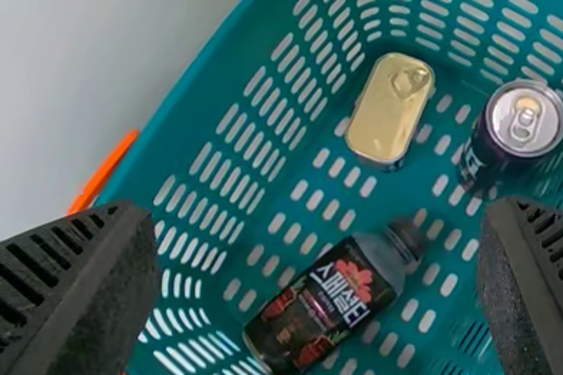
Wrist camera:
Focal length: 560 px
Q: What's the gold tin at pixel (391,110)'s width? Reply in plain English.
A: Best guess: 0.056 metres.
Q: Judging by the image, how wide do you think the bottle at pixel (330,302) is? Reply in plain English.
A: Best guess: 0.061 metres.
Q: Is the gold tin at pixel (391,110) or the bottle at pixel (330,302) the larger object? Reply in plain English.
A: The bottle is the bigger object.
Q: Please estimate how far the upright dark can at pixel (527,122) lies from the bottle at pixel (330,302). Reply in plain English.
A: 0.201 metres
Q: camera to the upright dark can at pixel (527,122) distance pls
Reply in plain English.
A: 0.378 metres or so.
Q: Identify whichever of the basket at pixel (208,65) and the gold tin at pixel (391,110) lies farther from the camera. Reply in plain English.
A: The gold tin is the more distant one.
